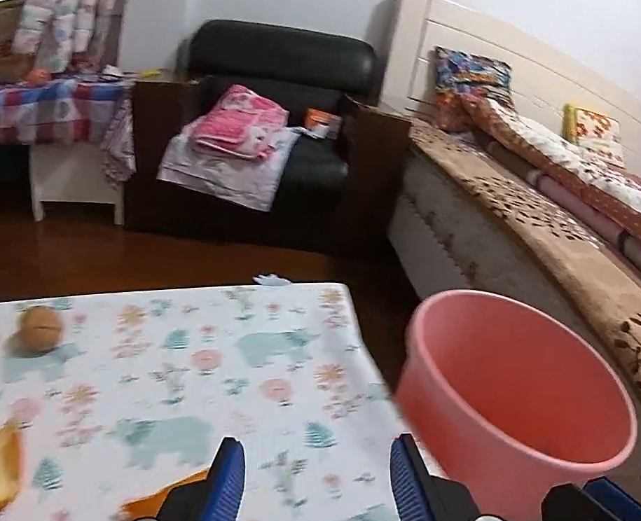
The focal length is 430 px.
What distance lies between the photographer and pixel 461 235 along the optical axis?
103.3 cm

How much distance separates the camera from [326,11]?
5.883ft

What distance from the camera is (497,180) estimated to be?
1086 millimetres

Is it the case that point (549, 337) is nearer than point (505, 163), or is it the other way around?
point (549, 337)

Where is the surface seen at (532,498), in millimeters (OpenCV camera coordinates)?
(151, 160, 243)

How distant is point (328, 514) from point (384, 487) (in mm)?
42

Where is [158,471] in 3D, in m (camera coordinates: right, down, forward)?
(-0.095, 0.118, 0.214)

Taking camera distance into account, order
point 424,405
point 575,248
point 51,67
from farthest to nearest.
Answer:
point 51,67 > point 575,248 > point 424,405

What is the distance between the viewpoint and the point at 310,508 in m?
0.215

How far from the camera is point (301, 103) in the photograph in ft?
5.518

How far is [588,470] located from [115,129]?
145.9 centimetres

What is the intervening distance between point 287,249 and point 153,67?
3.606 feet

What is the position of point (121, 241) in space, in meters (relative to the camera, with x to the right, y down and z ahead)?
(-0.691, -0.089, 1.402)

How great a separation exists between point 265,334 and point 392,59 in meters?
1.789

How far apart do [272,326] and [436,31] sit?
1.879m

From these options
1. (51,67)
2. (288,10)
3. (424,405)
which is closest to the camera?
(424,405)

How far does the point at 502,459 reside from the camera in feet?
0.777

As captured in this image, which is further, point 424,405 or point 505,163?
point 505,163

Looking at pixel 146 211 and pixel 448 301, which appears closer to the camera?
pixel 448 301

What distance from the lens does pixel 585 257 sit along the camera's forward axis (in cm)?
70.0

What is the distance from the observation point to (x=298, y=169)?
1.381m

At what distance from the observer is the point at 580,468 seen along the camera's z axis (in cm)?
22.2

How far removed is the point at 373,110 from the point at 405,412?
47.29 inches
